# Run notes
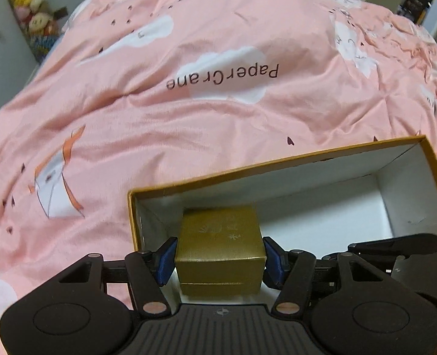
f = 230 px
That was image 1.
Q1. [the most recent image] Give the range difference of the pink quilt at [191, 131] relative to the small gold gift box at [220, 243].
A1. 150 mm

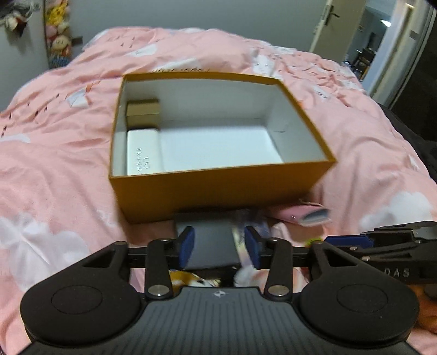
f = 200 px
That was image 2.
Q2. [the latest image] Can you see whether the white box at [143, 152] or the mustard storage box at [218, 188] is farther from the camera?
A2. the white box

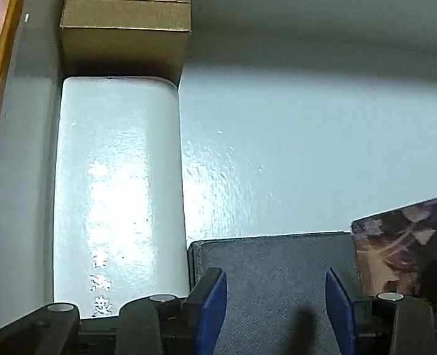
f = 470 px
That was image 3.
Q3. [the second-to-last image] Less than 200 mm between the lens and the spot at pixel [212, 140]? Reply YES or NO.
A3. NO

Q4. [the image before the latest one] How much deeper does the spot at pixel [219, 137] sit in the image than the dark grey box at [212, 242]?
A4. 160 mm

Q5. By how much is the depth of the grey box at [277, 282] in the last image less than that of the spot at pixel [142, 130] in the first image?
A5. 77 mm

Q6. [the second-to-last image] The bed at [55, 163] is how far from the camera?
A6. 211 mm

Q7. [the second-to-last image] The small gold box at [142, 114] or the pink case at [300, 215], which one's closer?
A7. the pink case

